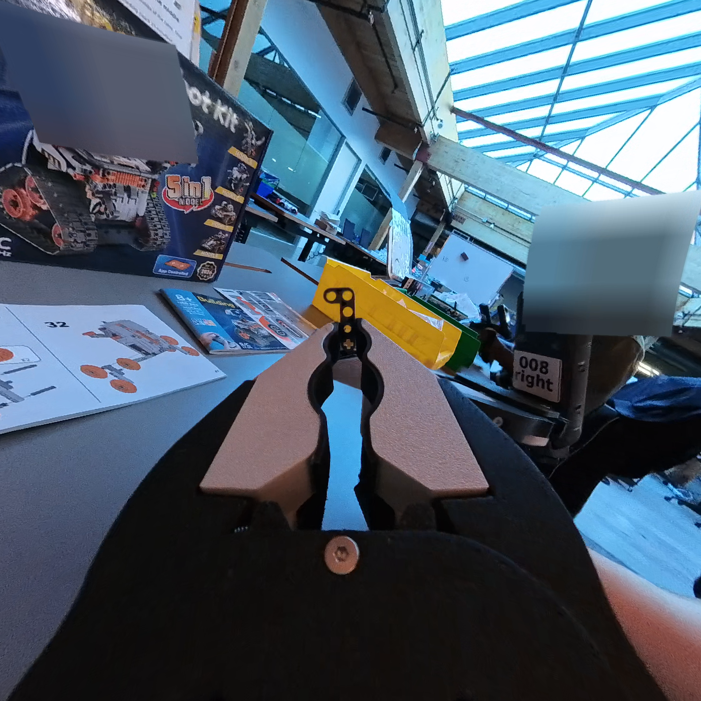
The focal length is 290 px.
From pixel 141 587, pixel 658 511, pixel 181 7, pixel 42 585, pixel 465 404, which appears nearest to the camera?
pixel 141 587

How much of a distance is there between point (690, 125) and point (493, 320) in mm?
6557

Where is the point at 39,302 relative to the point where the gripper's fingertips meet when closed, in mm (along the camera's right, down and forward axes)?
(-248, -24, 82)

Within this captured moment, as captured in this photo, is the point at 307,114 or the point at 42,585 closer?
the point at 42,585

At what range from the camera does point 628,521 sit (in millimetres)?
2494

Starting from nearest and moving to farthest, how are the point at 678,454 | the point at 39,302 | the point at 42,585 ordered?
the point at 42,585, the point at 39,302, the point at 678,454

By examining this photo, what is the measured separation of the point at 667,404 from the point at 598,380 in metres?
0.269

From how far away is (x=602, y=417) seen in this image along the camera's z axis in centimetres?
103.3

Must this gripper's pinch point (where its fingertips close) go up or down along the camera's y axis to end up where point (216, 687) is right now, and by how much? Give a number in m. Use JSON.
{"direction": "down", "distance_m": 0.058}

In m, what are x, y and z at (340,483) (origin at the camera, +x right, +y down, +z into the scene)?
(-0.008, 0.105, 0.233)

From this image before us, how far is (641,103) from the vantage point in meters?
4.613

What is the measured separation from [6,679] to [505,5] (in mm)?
6526

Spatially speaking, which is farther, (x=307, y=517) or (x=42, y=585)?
(x=307, y=517)

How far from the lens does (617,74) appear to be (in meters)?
4.421

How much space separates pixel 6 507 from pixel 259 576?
155 mm

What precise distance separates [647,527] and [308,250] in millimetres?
4185

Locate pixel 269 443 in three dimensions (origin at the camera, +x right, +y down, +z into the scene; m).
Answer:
(-0.020, 0.024, 0.075)

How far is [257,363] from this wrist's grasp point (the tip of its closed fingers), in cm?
20.0

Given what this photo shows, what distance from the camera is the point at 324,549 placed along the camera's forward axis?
51 mm

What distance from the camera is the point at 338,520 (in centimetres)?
20.3

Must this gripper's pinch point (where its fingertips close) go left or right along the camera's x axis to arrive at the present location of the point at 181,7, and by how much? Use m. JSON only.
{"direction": "left", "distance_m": 0.206}

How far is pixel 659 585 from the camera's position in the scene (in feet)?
6.009

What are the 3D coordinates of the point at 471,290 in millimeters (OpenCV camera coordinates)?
(1542, -772, 3759)

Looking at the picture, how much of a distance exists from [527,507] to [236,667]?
0.186 ft

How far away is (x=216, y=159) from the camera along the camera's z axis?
1.125 ft

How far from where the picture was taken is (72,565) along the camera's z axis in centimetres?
12.0
